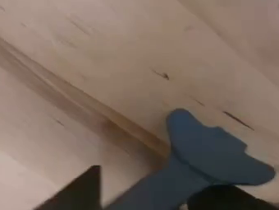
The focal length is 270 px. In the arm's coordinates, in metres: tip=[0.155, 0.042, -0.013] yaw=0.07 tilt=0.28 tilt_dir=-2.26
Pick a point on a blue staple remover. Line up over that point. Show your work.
Blue staple remover: pixel (209, 156)
Going straight down, the gripper lands at: (146, 175)
Offset right in the picture: about 0.021 m
Offset up in the picture: about 0.020 m
Picture right, in the arm's axes = (cos(yaw), sin(yaw)) = (cos(0.07), sin(0.07)) = (0.998, 0.070)
Picture up, in the arm's axes = (-sin(yaw), cos(yaw)) = (-0.070, 0.998)
Move = offset right * picture right + offset up * picture up = 0.021 * (0.998, 0.070) + 0.020 * (-0.070, 0.998) = (0.020, 0.021) m
Goal = tip + move = (0.155, 0.042) + (0.020, 0.021) = (0.175, 0.063) m
Distance to move = sqrt(0.020^2 + 0.021^2) = 0.029 m
Lined up already (within 0.02 m)? 0.029 >= 0.02, so no
